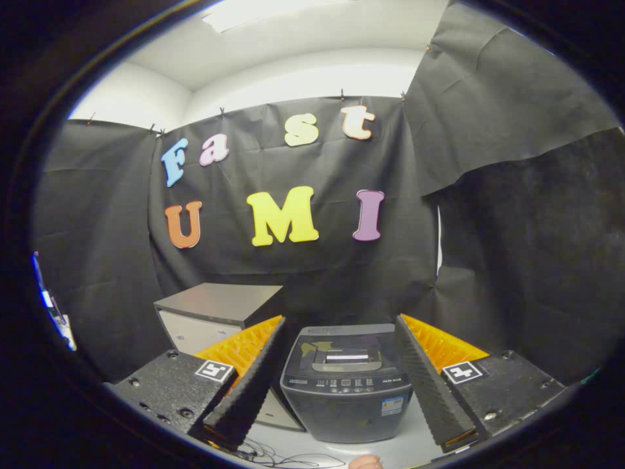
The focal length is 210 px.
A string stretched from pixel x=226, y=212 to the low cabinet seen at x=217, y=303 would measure 70 cm.
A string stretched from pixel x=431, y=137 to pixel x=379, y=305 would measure 102 cm.
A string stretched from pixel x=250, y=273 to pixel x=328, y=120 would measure 110 cm.
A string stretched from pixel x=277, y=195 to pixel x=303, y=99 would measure 76 cm.
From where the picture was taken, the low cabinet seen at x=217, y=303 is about 57 cm away.
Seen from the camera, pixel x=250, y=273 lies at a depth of 112 cm.
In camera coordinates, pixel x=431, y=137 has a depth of 73 cm.
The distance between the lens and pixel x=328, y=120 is 106 cm.
